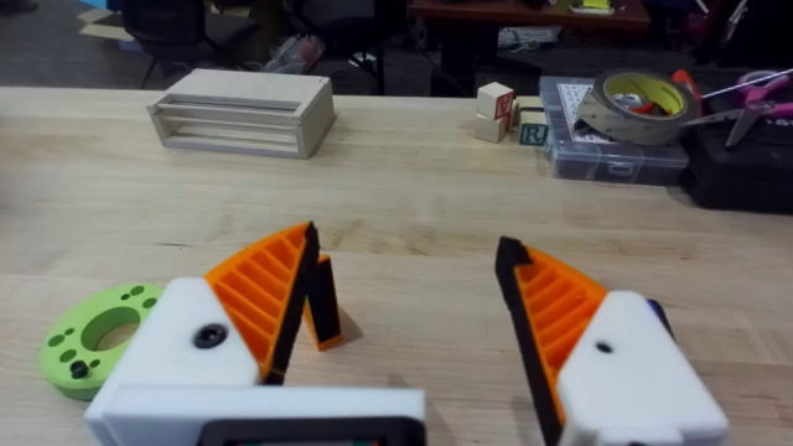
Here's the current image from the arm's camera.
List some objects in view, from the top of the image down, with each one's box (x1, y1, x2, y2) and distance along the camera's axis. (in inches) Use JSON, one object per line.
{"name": "black office chair", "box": [121, 0, 258, 89], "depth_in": 75.8}
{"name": "tape roll", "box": [579, 69, 700, 146], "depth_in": 18.5}
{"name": "wooden box", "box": [147, 69, 335, 159], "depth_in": 19.6}
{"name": "purple scissors", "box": [684, 71, 793, 147], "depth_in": 18.0}
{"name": "clear plastic case", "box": [540, 77, 689, 186], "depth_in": 18.3}
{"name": "wooden letter block", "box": [476, 83, 514, 119], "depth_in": 20.0}
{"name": "black box", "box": [681, 93, 793, 213], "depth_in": 16.2}
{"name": "wooden letter block", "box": [475, 113, 509, 142], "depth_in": 21.1}
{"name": "green ring", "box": [40, 284, 164, 400], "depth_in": 12.4}

